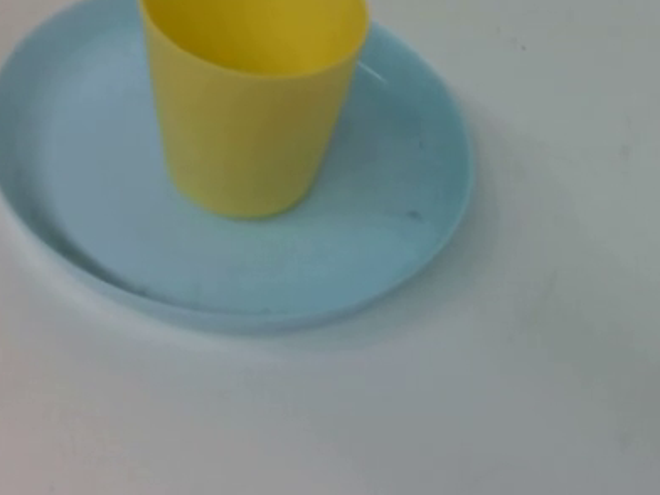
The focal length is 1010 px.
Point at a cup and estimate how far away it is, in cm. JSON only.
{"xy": [256, 22], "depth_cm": 40.6}
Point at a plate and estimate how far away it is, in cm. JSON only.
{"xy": [73, 147], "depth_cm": 41.0}
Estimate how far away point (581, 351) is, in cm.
40.8
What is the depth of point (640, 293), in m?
0.434
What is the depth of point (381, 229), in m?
0.422
